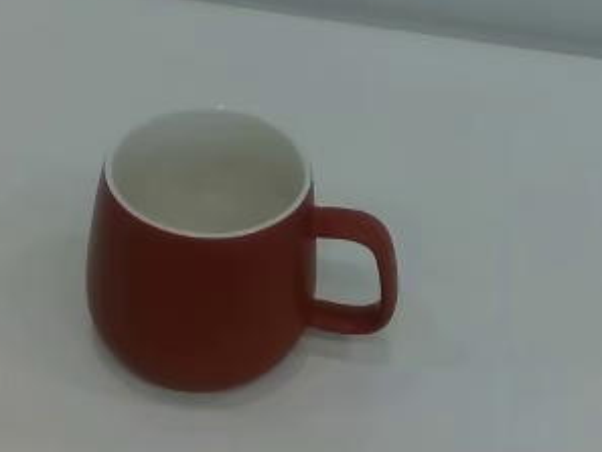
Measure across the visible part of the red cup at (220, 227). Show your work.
Actual size ≈ 11.1 cm
Edges: (175, 113), (275, 364)
Size in pixels = √((275 - 175)² + (364 - 113)²) = 270 px
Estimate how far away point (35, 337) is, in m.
0.500
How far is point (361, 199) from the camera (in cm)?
58.0
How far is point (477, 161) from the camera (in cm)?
60.9
